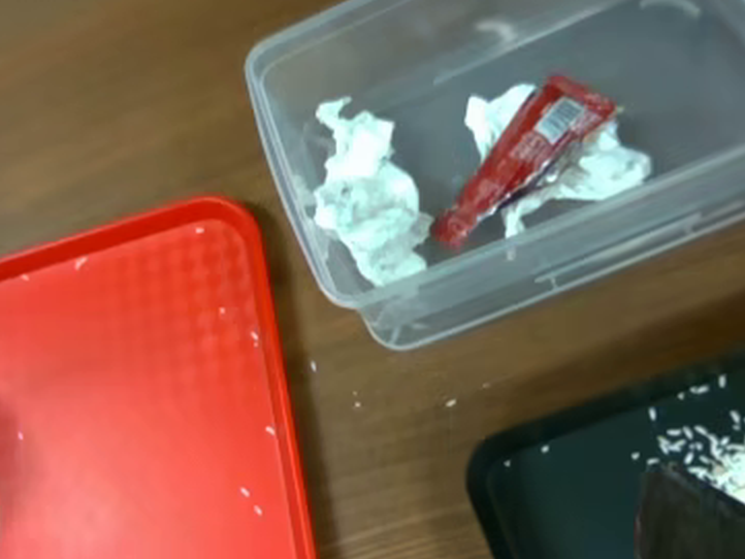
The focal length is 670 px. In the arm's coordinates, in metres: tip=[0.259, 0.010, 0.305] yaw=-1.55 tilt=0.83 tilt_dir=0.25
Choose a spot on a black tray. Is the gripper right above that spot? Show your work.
Black tray: pixel (552, 473)
Spot straight below the gripper: (451, 506)
Offset right in the image ≈ 0.056 m
Offset up in the image ≈ 0.018 m
Image right, in the arm's axes = (cos(yaw), sin(yaw)) = (cos(-1.55), sin(-1.55)) = (0.021, -1.000)
Image up, in the arm's axes = (-sin(yaw), cos(yaw)) = (1.000, 0.021)
Move = offset right × image right + offset up × image up = 0.056 × (0.021, -1.000) + 0.018 × (1.000, 0.021) = (0.019, -0.056) m
New position = tip + move = (0.259, 0.010) + (0.019, -0.056) = (0.278, -0.046) m
Length of the move = √(0.019² + (-0.056)²) = 0.059 m
Lined up (within 0.02 m)? 0.059 ≥ 0.02, so no
